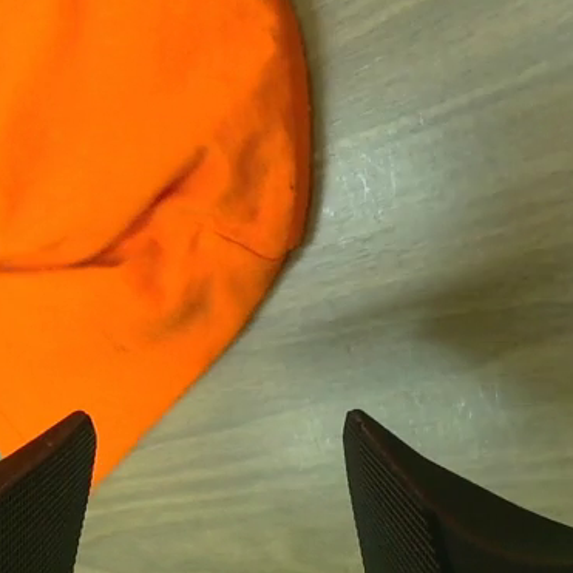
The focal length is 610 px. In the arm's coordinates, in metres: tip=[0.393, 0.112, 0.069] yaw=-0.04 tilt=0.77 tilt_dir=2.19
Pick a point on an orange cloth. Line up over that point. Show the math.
Orange cloth: pixel (25, 186)
Going straight down, the gripper lands at: (306, 364)
Error right in the picture ≈ -0.098 m
Error up in the picture ≈ 0.054 m
Picture right, in the arm's axes = (cos(yaw), sin(yaw)) = (cos(-0.04), sin(-0.04)) = (0.999, -0.040)
Picture up, in the arm's axes = (-sin(yaw), cos(yaw)) = (0.040, 0.999)
Move = error right × picture right + error up × picture up = -0.098 × (0.999, -0.040) + 0.054 × (0.040, 0.999) = (-0.096, 0.058) m
Target = tip + move = (0.393, 0.112) + (-0.096, 0.058) = (0.297, 0.170) m
Distance to move = √((-0.096)² + 0.058²) = 0.112 m
Lined up before the move (within 0.02 m)? 0.112 ≥ 0.02, so no
